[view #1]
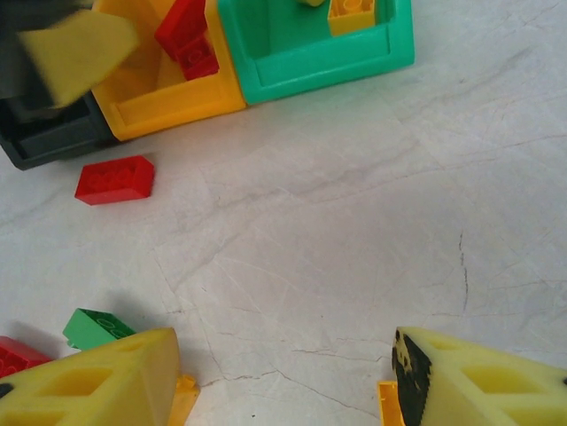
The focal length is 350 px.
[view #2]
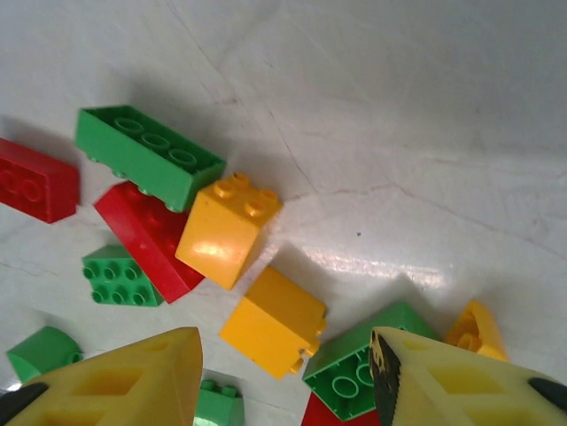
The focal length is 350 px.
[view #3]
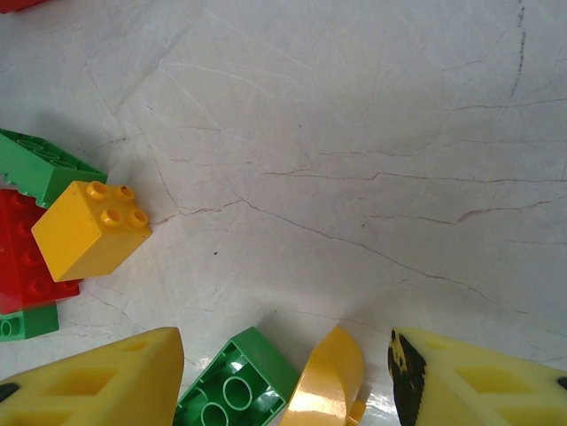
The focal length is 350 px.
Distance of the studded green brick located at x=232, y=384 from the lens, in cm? 13.9
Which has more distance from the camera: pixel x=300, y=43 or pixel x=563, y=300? pixel x=300, y=43
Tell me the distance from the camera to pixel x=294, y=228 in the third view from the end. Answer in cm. 24.1
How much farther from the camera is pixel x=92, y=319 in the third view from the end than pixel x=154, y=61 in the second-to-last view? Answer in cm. 6.3
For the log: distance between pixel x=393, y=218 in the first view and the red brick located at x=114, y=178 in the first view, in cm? 22.6
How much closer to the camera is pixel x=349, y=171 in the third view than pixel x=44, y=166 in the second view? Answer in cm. 5.4
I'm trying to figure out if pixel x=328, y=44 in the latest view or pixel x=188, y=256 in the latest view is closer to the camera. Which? pixel x=328, y=44 in the latest view
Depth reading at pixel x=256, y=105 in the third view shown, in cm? 16.1
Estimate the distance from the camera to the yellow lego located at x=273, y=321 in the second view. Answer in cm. 16.1
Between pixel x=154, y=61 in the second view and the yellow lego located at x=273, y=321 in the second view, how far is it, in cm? 13.9
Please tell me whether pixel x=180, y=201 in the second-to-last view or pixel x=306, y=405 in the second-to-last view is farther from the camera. pixel x=306, y=405 in the second-to-last view
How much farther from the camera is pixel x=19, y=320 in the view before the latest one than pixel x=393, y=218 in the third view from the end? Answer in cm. 7.1
